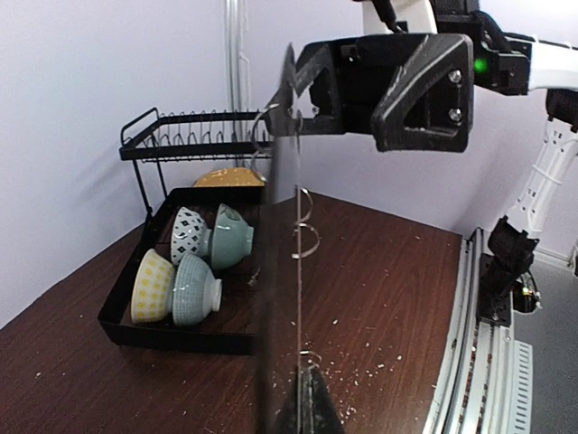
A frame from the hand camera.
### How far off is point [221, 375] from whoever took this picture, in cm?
Around 37.9 centimeters.

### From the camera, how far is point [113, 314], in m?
Approximately 0.395 meters.

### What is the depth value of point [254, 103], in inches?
Around 32.9 inches.

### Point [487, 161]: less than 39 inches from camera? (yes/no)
Yes

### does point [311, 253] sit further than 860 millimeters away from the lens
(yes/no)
No

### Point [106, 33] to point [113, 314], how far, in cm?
approx 53.2 centimeters

